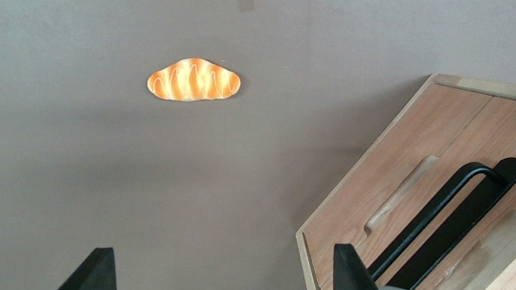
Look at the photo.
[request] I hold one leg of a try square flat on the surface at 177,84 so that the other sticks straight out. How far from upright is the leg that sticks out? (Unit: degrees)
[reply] 0
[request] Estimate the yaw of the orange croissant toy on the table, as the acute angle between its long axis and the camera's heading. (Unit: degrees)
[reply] 87
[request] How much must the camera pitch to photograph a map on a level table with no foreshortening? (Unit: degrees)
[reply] 15
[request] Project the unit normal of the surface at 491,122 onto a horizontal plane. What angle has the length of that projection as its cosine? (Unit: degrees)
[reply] 1
